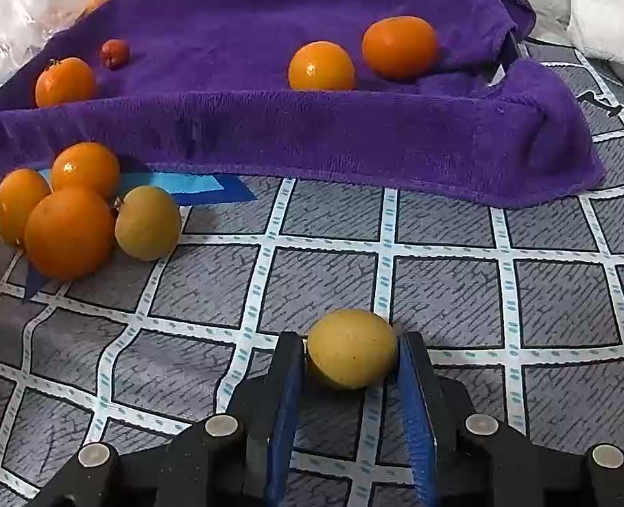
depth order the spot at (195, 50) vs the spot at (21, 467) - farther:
the spot at (195, 50)
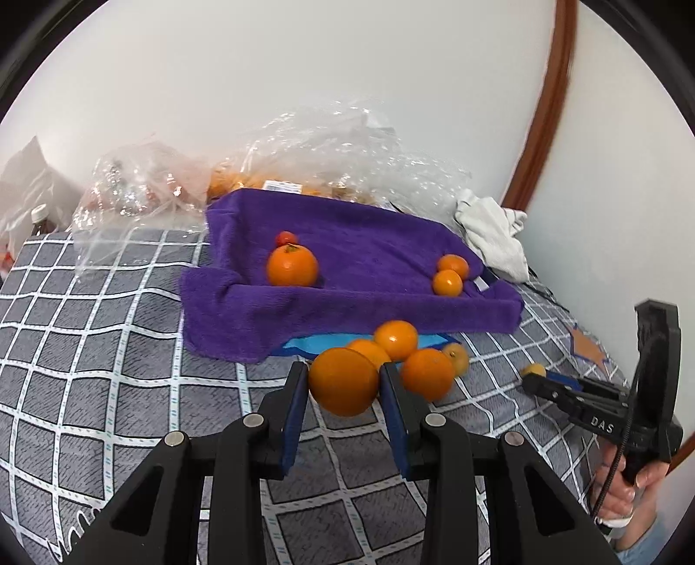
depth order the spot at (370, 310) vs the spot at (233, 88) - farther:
the spot at (233, 88)
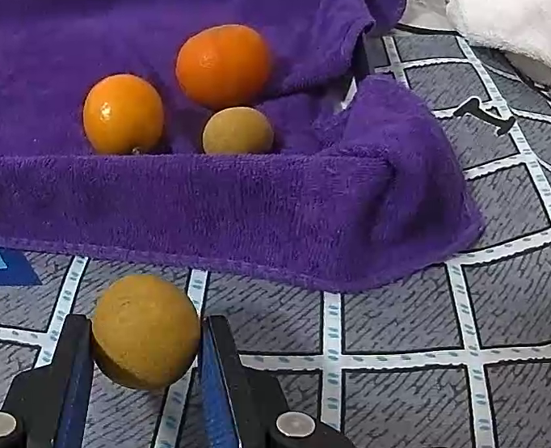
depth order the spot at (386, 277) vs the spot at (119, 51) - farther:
the spot at (119, 51)
